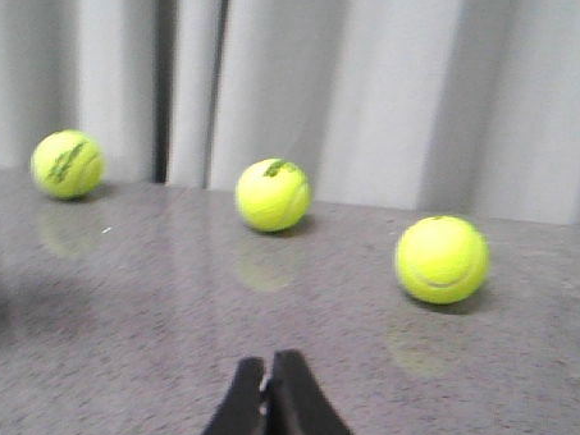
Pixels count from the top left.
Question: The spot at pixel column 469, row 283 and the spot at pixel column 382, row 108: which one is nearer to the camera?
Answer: spot at pixel column 469, row 283

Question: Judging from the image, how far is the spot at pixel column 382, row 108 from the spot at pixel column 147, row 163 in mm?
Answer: 267

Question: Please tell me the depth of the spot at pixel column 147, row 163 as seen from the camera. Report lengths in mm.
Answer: 712

